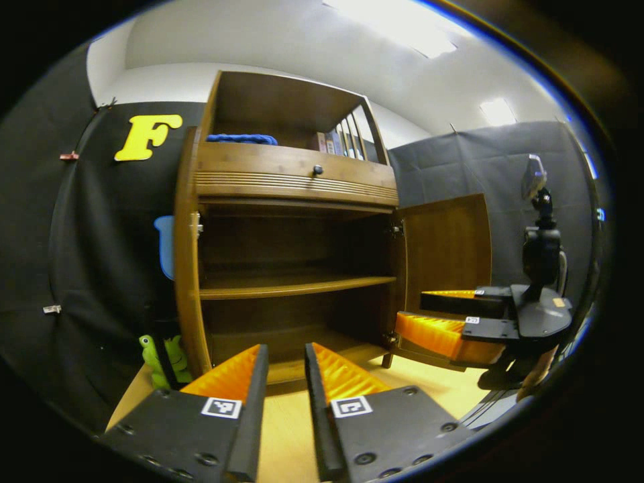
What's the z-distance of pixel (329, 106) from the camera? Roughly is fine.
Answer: 75 centimetres
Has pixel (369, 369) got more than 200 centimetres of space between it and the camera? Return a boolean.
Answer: False
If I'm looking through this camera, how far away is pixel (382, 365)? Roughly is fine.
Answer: 64 centimetres
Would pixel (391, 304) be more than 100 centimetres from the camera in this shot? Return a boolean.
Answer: False
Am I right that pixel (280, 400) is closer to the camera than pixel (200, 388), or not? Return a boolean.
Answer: False
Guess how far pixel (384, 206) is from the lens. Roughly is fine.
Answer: 61 centimetres
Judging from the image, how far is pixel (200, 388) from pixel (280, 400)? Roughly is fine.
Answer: 57 centimetres
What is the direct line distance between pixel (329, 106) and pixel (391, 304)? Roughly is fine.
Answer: 89 centimetres
